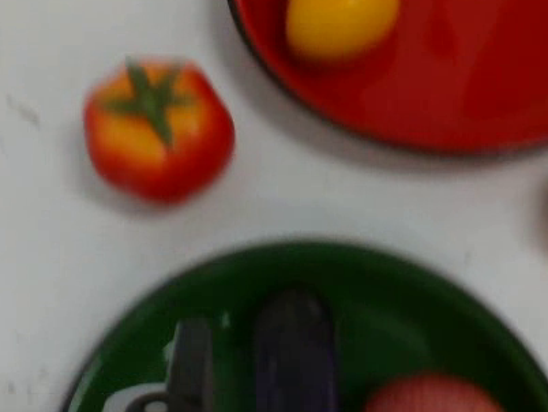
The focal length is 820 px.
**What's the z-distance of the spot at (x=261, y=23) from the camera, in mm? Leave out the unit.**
433

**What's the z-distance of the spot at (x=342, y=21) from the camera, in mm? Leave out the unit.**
411

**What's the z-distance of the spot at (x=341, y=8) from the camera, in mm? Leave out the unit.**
410

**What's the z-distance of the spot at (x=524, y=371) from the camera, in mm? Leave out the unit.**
340

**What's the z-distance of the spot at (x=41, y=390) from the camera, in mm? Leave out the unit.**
383

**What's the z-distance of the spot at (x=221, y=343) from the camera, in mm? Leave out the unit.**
376

